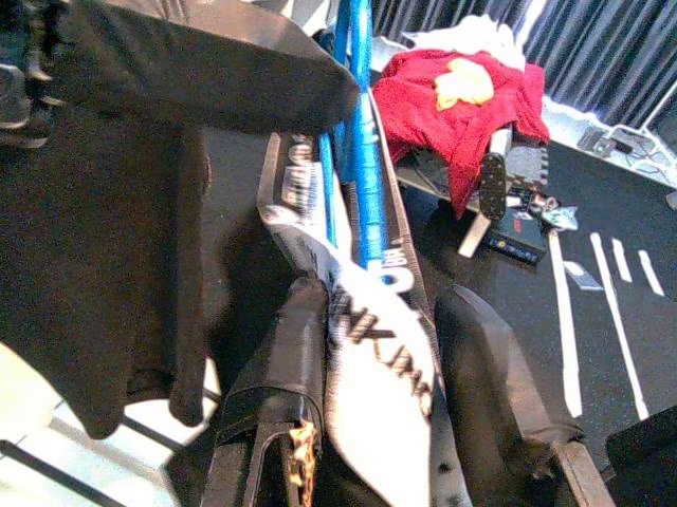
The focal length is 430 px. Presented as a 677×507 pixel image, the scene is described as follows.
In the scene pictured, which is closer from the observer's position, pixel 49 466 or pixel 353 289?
pixel 353 289

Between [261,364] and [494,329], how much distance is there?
4.3 centimetres

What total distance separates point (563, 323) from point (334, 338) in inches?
55.90

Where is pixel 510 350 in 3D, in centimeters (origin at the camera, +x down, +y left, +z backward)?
(1.8, -3.1, -7.6)

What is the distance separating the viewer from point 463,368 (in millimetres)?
78

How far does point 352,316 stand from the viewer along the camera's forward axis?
0.086 m

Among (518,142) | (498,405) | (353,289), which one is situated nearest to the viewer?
(498,405)

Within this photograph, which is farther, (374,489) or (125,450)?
(125,450)

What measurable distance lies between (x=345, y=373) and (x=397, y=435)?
1.4 centimetres

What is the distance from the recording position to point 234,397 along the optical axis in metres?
0.069

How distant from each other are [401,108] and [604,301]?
976 mm

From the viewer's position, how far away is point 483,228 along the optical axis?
4.508ft

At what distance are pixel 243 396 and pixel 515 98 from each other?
138.0 cm

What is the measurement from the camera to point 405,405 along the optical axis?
0.079 meters

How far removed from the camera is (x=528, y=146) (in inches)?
48.59

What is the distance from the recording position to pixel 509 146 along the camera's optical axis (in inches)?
46.39

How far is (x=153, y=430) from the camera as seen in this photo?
0.805 metres

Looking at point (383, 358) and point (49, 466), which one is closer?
point (383, 358)

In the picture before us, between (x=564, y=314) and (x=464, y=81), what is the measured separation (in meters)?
0.782

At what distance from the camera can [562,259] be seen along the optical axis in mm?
1570

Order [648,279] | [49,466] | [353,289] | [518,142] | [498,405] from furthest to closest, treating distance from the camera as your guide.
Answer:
[648,279] > [518,142] > [49,466] > [353,289] > [498,405]

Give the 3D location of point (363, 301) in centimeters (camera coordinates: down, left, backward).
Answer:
(1.1, -0.5, -8.7)

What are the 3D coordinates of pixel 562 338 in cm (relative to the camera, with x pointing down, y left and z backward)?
(26.4, -66.3, -125.6)
